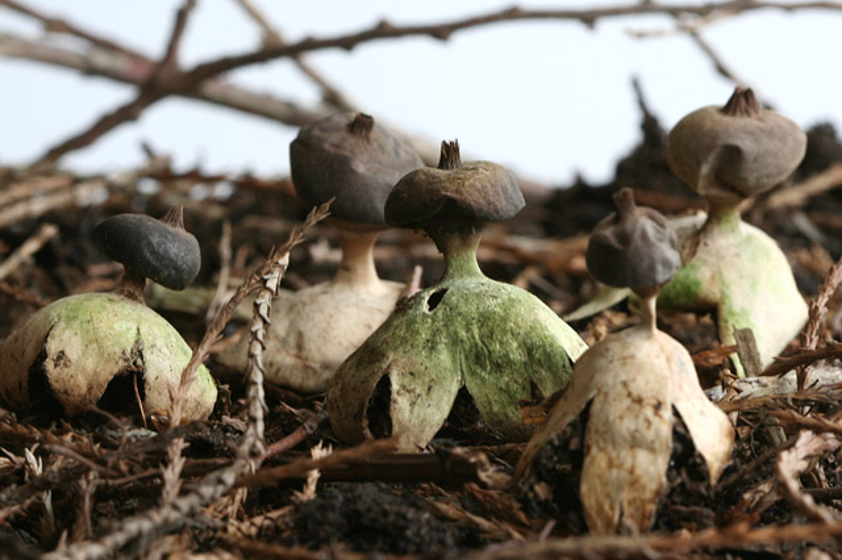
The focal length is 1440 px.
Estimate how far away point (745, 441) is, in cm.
16.5
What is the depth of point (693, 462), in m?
0.147
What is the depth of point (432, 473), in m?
0.154
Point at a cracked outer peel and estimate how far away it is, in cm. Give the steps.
Pixel: (451, 359)
Endpoints: (328, 398), (572, 330)
Span in pixels = sqrt((572 - 328)**2 + (398 - 330)**2) = 253 px
Real span ~ 2.9 cm
Depth = focal length * real span / span in pixels = 1440 * 2.9 / 253 = 16.5 cm
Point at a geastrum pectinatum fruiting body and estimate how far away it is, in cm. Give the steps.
Pixel: (625, 395)
Endpoints: (607, 531), (651, 210)
Span in pixels = sqrt((651 - 607)**2 + (531 - 210)**2) = 324 px
Real span ~ 3.3 cm
Depth = focal length * real span / span in pixels = 1440 * 3.3 / 324 = 14.7 cm
